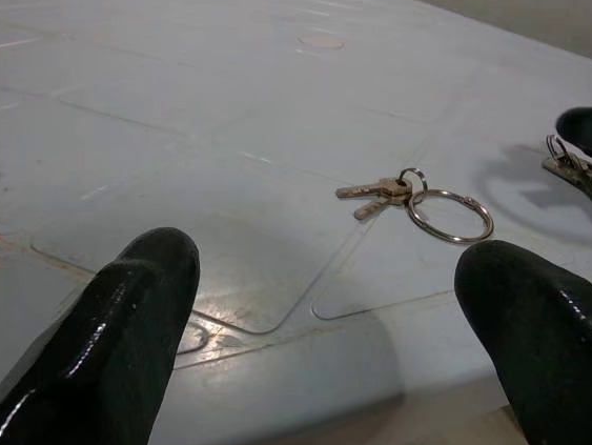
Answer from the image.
lens-to-spot at column 215, row 37 distance (mm) = 438
the spot at column 329, row 146-to-spot at column 552, row 17 depth gap (mm) = 573
larger camera distance the spot at column 445, row 67 or the spot at column 351, row 343 = spot at column 445, row 67
camera depth of the spot at column 375, row 386 (mm) = 134
